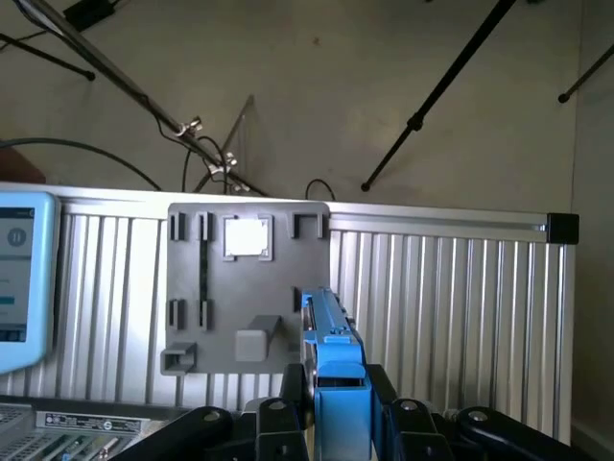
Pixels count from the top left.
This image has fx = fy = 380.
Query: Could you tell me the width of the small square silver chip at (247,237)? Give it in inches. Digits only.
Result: 2.1
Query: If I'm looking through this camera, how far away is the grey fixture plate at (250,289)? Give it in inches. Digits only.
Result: 18.9
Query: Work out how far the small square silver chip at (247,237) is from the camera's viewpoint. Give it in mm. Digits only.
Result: 468
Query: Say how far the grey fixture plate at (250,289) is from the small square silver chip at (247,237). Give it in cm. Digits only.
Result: 6.7
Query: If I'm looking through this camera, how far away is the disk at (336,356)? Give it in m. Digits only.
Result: 0.121
